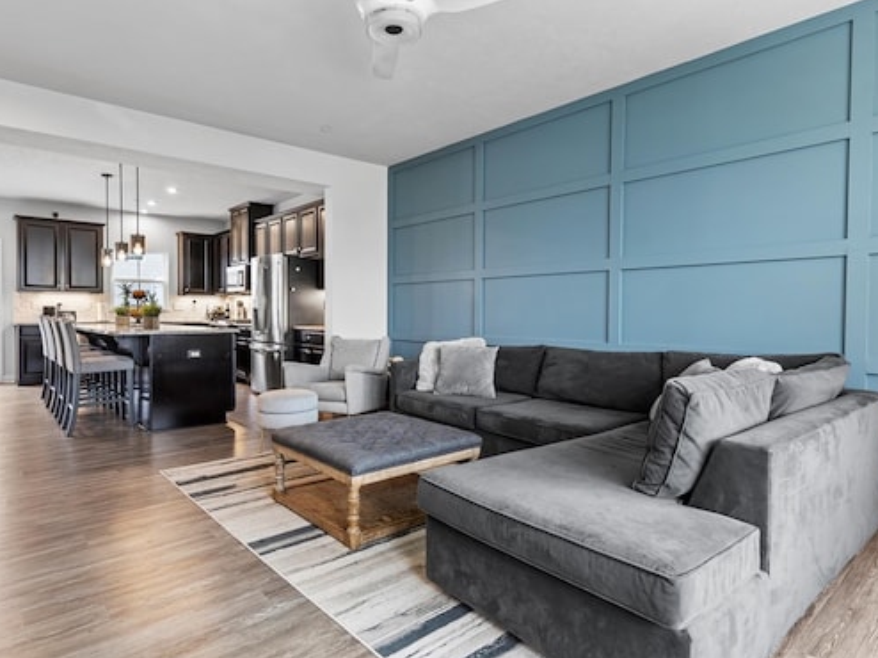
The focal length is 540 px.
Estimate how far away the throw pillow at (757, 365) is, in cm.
281.0
